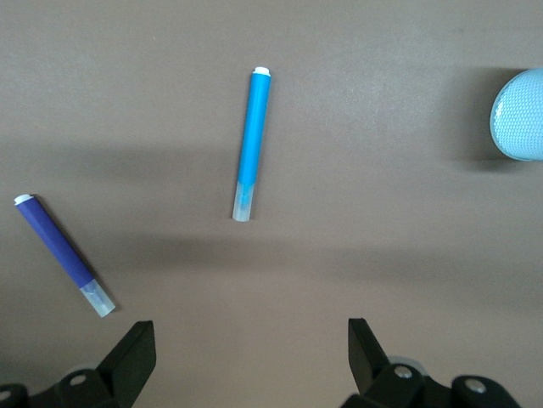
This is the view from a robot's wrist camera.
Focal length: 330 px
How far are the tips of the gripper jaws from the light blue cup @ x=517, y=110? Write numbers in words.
twenty-seven centimetres
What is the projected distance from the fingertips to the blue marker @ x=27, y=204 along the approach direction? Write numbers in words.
thirteen centimetres
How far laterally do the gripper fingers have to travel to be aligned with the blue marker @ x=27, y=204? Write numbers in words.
twenty centimetres left
